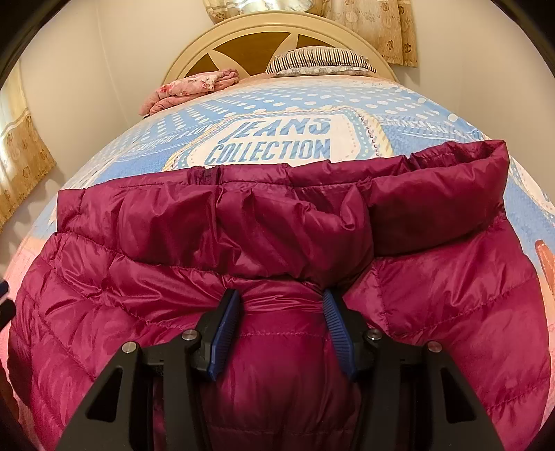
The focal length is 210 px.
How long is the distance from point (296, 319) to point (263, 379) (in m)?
0.034

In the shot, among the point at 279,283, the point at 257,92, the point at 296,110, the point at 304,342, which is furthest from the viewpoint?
the point at 257,92

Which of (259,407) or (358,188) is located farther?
(358,188)

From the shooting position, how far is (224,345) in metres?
0.074

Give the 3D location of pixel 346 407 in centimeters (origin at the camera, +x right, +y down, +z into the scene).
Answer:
(2.6, 6.6, 6.2)

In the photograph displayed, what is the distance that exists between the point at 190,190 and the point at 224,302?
0.065m

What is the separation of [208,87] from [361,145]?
1.047 m

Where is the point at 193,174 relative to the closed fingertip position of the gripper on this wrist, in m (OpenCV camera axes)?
(-0.065, -0.084, 0.016)

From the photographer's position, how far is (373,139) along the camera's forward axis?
9.91 inches

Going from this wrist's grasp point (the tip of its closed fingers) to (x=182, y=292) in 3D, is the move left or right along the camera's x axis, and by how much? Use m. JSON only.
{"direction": "left", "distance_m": 0.055}

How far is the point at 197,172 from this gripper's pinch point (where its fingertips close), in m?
0.107

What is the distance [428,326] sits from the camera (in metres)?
0.076

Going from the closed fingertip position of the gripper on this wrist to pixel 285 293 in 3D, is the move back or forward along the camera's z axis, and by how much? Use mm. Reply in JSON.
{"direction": "back", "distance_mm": 24}

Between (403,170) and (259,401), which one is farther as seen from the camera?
(403,170)

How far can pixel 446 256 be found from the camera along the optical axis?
0.291ft

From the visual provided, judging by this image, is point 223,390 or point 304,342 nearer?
point 223,390

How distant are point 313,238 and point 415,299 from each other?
5.9 centimetres

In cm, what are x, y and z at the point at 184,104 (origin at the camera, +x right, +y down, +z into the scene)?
(-47.1, -66.7, 82.7)

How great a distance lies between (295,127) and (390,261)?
283 millimetres

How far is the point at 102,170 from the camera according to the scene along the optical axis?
41.0 centimetres

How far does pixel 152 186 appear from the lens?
137 millimetres

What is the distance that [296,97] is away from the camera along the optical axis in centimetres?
48.0

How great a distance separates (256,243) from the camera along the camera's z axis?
10.7cm

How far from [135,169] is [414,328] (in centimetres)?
45.8

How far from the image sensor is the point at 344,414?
6.1 cm

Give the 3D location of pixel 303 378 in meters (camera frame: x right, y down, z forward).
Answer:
(0.010, 0.056, 0.072)

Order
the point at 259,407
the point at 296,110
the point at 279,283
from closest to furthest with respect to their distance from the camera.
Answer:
1. the point at 259,407
2. the point at 279,283
3. the point at 296,110
